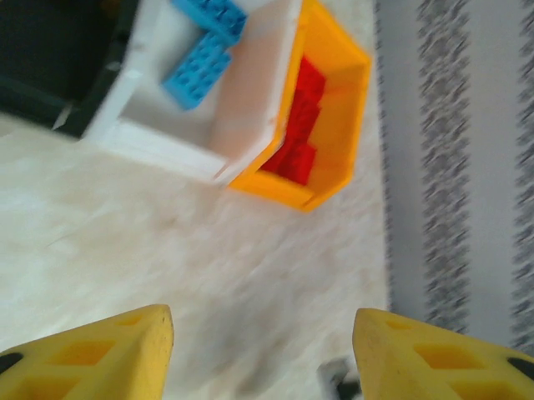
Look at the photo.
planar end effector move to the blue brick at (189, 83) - left by 6.2 cm, up by 4.1 cm
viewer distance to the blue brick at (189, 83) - 27.3 cm
